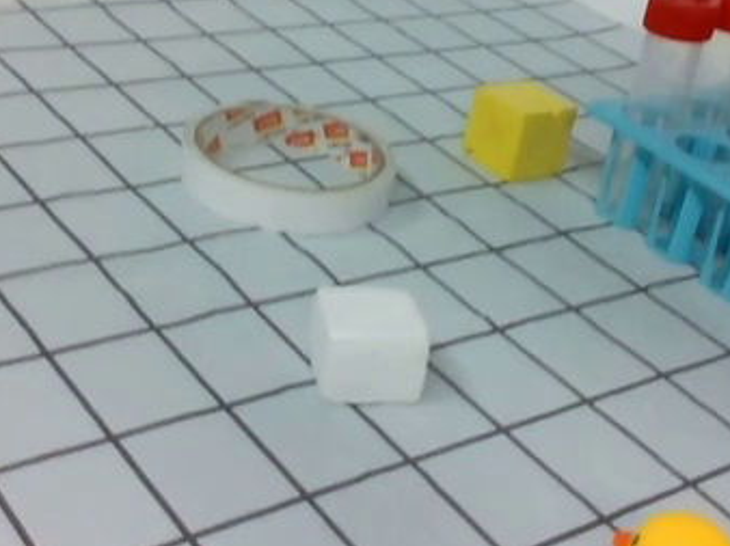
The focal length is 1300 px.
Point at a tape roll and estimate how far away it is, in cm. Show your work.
Pixel: (225, 134)
Endpoints: (183, 152), (392, 184)
Span in the image = √((392 − 183)² + (184 − 152)²) = 211 px
Actual span ≈ 8.9 cm
Distance from the camera = focal length × actual span / span in the image = 1300 × 8.9 / 211 = 54.8 cm
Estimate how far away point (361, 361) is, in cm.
42.7
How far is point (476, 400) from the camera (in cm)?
44.1
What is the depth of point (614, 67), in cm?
76.2
